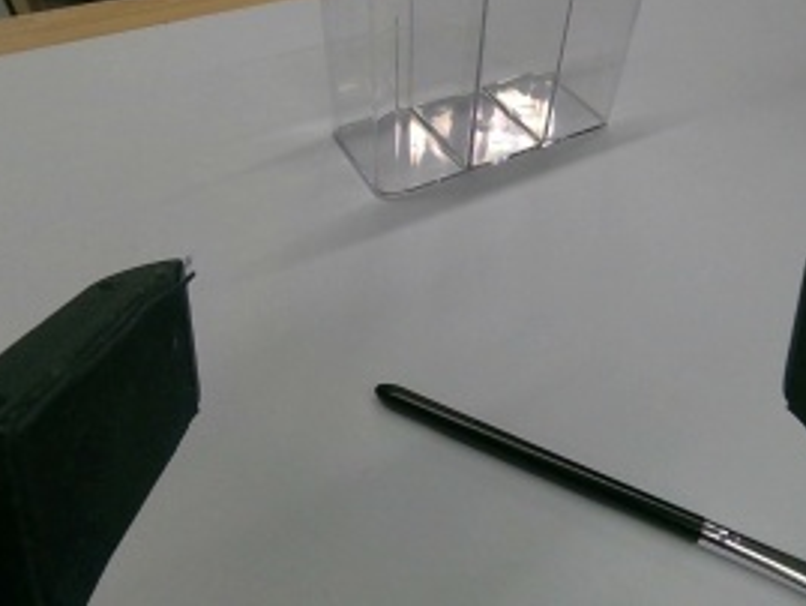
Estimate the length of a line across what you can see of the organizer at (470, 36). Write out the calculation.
Actual size ≈ 13.0 cm
Endpoints: (329, 52), (633, 18)
Size in the image = √((633 − 329)² + (52 − 18)²) = 306 px
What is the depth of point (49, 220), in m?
0.266
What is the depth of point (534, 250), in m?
0.260
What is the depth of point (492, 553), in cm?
17.7
